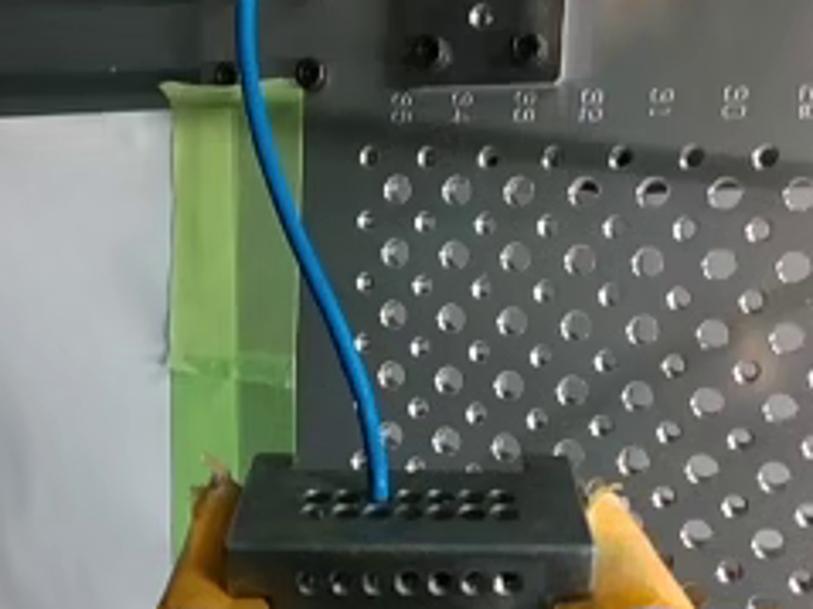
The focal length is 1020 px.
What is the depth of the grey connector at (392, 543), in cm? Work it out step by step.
Real size: about 4.0 cm
Edge pixels: (229, 541), (590, 546)
Size in pixels = sqrt((590 - 229)^2 + (546 - 541)^2) = 361 px
Distance = focal length * real size / size in pixels = 1020 * 4.0 / 361 = 11.3 cm
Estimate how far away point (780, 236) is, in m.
0.29
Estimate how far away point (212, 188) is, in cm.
35.2
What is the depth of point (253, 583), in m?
0.11
